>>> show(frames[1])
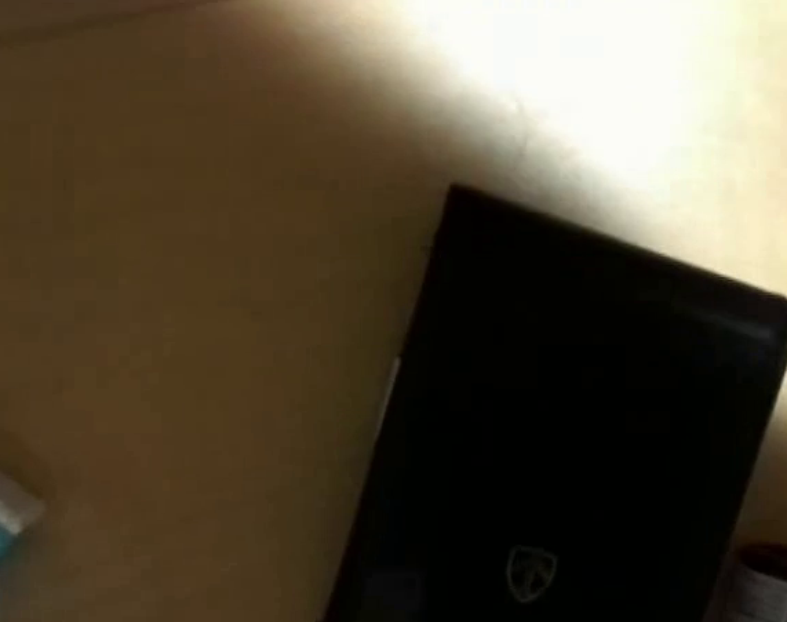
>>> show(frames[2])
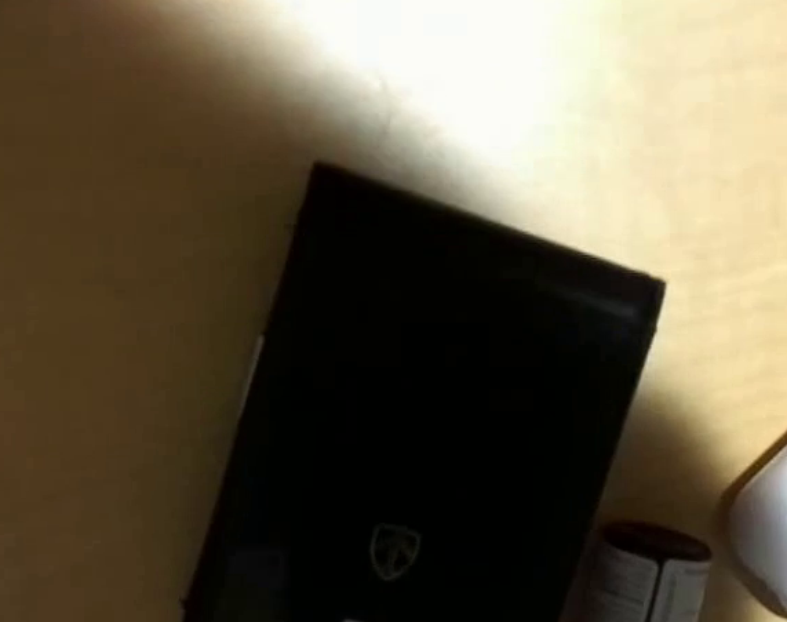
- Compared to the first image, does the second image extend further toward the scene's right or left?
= right
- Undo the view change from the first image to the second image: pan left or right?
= left
